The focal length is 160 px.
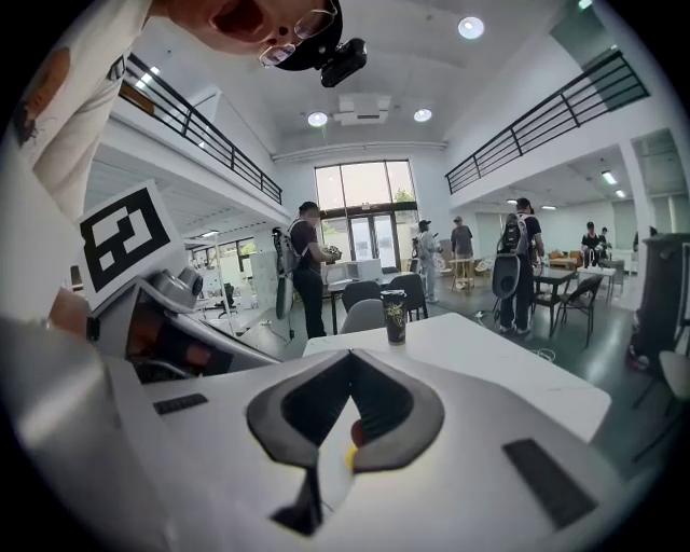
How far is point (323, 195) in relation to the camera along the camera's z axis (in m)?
5.458

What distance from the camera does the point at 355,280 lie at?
2.132 m

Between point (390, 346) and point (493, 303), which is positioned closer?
point (390, 346)

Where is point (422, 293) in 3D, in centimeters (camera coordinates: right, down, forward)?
(80.9, 24.6, 168.9)

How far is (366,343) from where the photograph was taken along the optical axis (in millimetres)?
598

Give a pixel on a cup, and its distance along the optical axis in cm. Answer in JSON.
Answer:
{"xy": [394, 316], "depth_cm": 52.8}

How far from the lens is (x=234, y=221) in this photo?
4421 millimetres

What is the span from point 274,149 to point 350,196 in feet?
10.452

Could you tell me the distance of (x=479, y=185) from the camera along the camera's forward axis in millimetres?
3509

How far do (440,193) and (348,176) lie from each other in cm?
340.5

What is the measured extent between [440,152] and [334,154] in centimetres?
404.7

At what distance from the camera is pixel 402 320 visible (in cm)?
53.1

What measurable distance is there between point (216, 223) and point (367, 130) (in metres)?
5.696

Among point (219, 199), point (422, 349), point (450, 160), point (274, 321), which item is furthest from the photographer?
point (450, 160)

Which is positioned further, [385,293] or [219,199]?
[219,199]

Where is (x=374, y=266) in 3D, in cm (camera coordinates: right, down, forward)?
(32.7, -5.8, 200.5)

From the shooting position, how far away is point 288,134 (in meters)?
4.447

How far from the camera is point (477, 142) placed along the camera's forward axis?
3181mm
